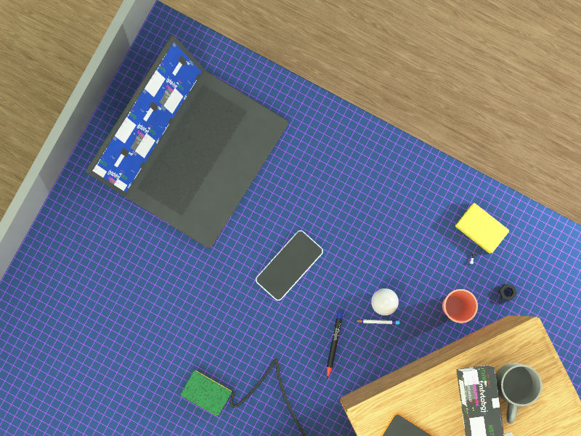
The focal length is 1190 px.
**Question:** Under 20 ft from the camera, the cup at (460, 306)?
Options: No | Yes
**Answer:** Yes

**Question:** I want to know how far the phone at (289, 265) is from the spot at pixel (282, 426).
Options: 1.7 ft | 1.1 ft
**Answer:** 1.1 ft

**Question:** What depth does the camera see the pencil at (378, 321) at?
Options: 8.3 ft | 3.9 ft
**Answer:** 8.3 ft

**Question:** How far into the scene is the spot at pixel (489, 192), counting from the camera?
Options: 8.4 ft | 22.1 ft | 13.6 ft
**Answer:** 8.4 ft

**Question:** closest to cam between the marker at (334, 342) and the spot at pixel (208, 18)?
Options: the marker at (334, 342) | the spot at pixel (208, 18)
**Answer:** the marker at (334, 342)

